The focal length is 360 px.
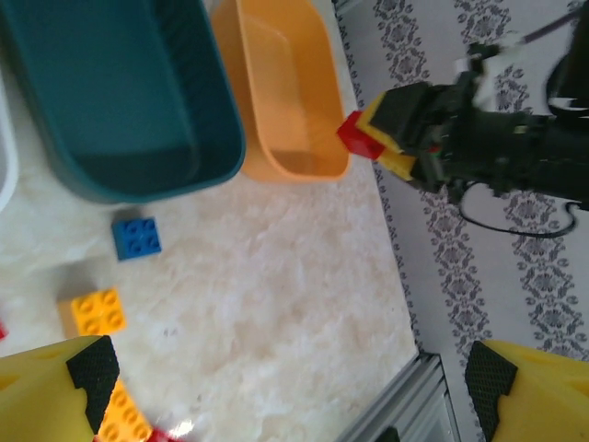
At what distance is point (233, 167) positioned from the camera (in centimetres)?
33.1

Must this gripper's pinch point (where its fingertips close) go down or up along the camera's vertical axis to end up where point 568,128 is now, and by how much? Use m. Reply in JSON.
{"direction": "up", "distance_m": 0.099}

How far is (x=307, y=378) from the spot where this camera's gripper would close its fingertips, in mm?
381

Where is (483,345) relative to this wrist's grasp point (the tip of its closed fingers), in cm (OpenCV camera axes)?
(4.7, -0.5, -0.7)

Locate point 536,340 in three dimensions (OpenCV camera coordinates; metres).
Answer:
(0.408, 0.191, 0.590)

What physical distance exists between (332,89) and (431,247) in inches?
14.38

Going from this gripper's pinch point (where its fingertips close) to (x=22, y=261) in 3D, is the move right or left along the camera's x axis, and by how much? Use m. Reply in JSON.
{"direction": "left", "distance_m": 0.192}

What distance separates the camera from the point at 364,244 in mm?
585

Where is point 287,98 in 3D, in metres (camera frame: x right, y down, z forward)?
(-0.001, -0.173, 0.500)

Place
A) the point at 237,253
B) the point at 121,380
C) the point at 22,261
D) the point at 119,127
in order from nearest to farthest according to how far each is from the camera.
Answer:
the point at 22,261
the point at 121,380
the point at 119,127
the point at 237,253

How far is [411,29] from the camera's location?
2.105 ft

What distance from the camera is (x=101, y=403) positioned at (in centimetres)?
8.8

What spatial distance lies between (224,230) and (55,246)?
15.9cm

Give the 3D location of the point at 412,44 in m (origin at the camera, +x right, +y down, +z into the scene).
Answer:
(0.223, -0.322, 0.645)

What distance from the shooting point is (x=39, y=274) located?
0.263 metres

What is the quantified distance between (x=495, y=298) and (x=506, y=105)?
32.2 centimetres

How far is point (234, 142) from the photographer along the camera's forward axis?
1.138ft

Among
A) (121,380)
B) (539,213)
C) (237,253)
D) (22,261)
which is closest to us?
(22,261)

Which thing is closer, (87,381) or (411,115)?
(87,381)

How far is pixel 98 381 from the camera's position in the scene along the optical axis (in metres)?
0.087

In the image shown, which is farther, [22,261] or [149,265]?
[149,265]

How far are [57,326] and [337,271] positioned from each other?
1.149 feet

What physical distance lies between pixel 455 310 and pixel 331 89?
46.4 cm

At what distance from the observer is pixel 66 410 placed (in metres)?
0.075

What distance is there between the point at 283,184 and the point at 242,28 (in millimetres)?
186

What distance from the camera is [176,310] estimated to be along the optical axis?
336 millimetres
